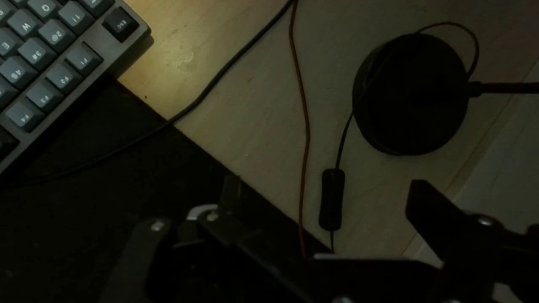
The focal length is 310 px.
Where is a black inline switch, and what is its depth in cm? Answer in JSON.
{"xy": [330, 218], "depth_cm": 30.5}
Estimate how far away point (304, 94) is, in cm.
29.3
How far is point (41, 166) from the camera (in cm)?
24.8
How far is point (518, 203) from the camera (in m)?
0.34
